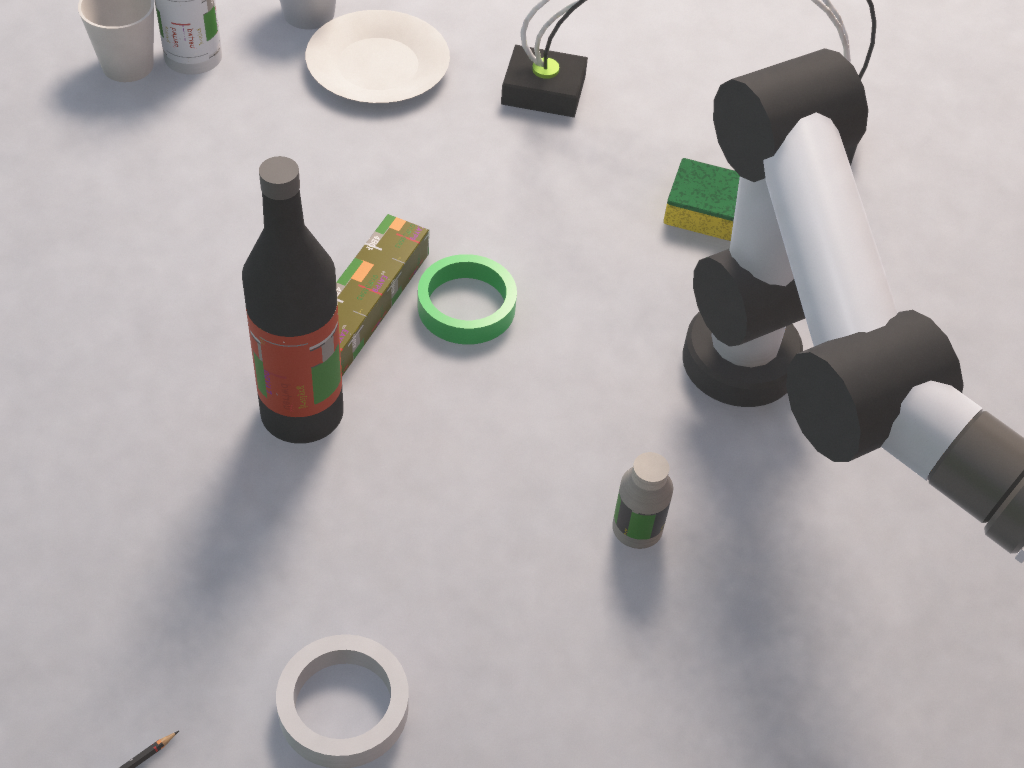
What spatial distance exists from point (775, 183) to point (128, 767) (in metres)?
0.669

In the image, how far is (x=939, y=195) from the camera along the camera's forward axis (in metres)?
1.550

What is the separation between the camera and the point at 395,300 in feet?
4.631

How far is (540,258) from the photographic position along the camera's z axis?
1.460m

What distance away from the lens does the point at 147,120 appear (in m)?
1.553

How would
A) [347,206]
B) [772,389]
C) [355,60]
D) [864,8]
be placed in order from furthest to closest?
[864,8] > [355,60] > [347,206] > [772,389]

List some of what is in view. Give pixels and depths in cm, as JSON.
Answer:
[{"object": "cup", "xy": [121, 43], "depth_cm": 153.7}]

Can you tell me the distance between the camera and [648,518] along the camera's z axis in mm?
1216

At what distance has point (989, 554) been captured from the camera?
1270 mm

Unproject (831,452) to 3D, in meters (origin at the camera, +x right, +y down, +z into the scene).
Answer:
(0.229, 0.049, 1.036)

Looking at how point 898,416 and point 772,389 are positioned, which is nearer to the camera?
point 898,416

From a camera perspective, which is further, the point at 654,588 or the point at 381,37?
the point at 381,37

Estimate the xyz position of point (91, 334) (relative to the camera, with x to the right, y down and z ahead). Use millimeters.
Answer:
(-398, -47, 1367)

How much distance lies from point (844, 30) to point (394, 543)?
2.388ft

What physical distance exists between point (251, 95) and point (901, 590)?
34.10 inches

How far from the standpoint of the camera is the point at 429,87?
1.587m

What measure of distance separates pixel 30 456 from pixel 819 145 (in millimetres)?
727

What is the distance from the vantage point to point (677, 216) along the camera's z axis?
1484 millimetres
